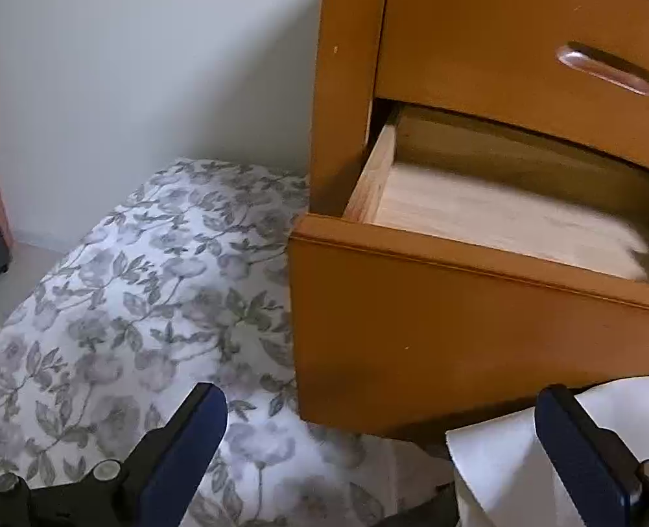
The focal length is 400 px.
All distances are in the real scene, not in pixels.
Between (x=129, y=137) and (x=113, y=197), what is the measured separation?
21.5 centimetres

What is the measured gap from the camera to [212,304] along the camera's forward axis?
0.492 meters

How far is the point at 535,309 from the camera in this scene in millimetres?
146

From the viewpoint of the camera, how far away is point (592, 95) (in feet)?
0.800

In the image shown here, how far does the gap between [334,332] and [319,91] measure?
0.211m

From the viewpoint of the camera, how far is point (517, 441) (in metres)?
0.165

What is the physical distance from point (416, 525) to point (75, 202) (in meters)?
1.269

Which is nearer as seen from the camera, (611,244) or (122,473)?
(122,473)

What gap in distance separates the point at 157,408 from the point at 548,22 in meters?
0.499

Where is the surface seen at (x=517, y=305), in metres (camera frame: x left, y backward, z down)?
(-0.078, -0.147, 0.017)

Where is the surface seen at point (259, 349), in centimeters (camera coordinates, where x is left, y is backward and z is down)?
(7.5, -43.9, 9.6)

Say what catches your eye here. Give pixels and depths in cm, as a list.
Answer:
- white garment [517,500]: 15.5 cm
- flowered bedcover [121,299]: 48.9 cm

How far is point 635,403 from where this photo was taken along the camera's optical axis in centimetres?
14.3

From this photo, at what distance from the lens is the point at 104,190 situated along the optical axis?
101.8 cm

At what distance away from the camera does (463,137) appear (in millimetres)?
404

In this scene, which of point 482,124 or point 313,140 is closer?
point 313,140

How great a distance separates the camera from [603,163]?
0.364 m

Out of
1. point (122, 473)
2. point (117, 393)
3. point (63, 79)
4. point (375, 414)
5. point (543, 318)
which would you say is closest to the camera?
point (122, 473)
